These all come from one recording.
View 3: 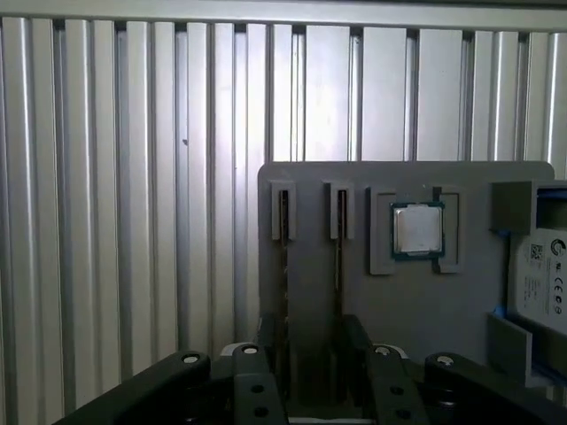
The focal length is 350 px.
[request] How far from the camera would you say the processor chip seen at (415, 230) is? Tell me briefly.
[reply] About 226 mm from the camera.
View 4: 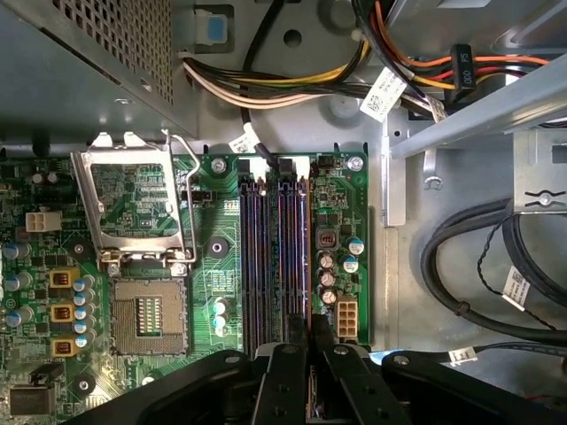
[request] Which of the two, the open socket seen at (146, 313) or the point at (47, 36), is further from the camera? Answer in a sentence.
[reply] The farther one is the open socket seen at (146, 313).
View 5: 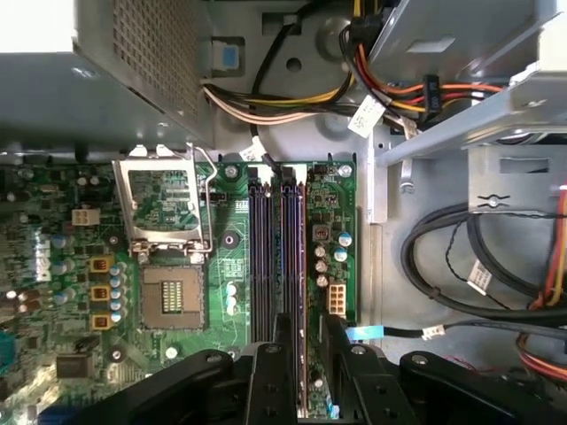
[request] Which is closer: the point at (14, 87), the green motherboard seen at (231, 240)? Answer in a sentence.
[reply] That's the point at (14, 87).
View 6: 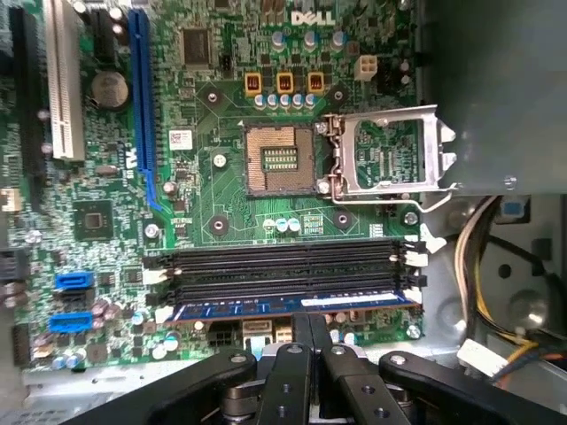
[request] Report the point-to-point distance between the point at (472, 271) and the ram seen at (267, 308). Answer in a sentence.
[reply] I get 134 mm.
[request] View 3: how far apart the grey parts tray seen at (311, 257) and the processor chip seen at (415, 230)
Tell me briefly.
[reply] Best guess: 70 mm.
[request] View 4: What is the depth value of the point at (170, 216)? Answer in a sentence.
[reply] The depth is 185 mm.
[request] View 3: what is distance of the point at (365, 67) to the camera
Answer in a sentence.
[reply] It's 238 mm away.
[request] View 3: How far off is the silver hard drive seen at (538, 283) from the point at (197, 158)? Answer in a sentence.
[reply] I get 231 mm.
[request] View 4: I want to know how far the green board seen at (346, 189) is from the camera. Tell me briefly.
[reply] 185 mm or so.
